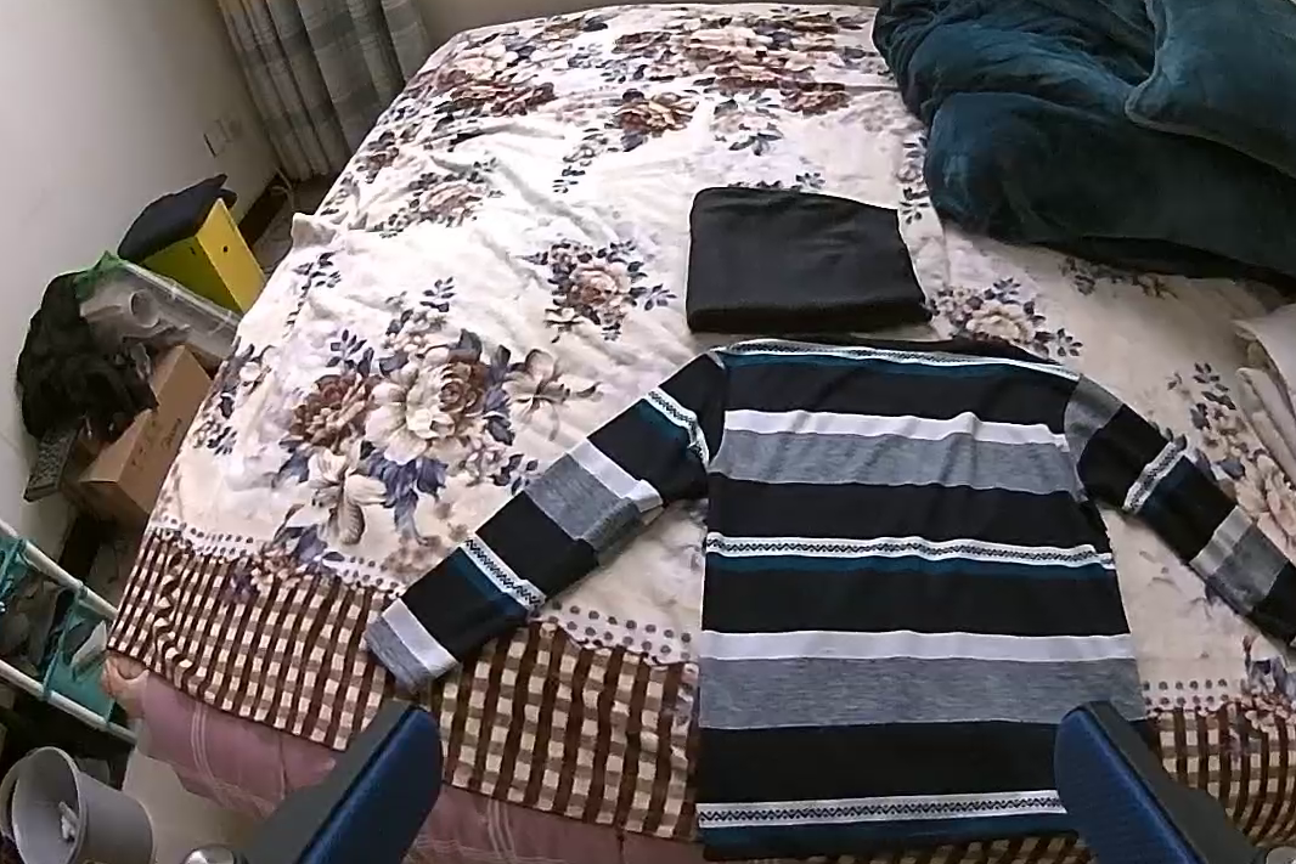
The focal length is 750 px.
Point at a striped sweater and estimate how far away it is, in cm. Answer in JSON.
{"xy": [911, 581], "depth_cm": 73.1}
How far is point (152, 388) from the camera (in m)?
1.288
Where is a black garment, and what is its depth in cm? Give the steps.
Position in the image: (776, 263)
Edges: (688, 257), (914, 270)
Size in the image = √((914 − 688)² + (270 − 257)²) = 226 px
True size ≈ 30.5 cm
Distance = focal length × true size ÷ size in the image = 750 × 30.5 ÷ 226 = 101.2 cm
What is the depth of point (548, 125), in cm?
125.9
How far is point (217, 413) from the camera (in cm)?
92.1
